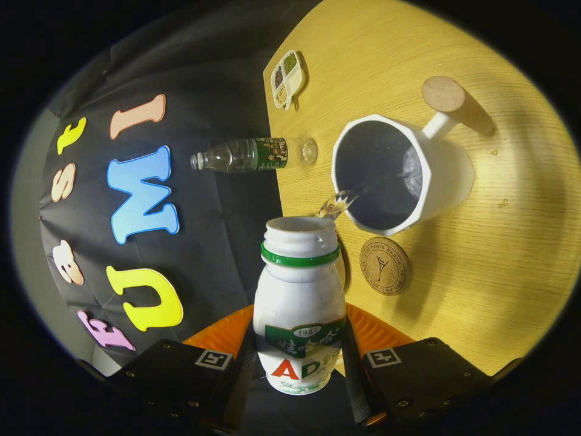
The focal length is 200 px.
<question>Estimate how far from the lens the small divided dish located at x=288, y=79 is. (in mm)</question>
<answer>345 mm</answer>
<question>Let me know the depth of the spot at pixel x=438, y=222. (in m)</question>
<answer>0.142 m</answer>
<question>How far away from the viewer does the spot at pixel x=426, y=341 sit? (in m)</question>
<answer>0.059 m</answer>
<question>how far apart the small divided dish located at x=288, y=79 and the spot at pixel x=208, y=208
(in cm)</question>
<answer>49.6 cm</answer>
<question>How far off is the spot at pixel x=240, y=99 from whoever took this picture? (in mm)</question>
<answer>645 mm</answer>
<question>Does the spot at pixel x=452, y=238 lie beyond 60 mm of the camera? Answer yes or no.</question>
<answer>yes</answer>
